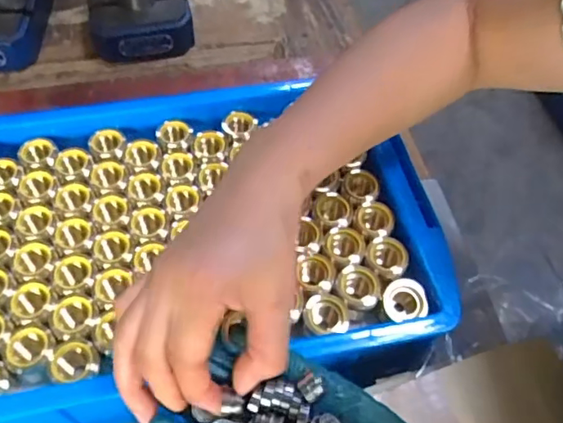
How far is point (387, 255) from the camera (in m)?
0.39
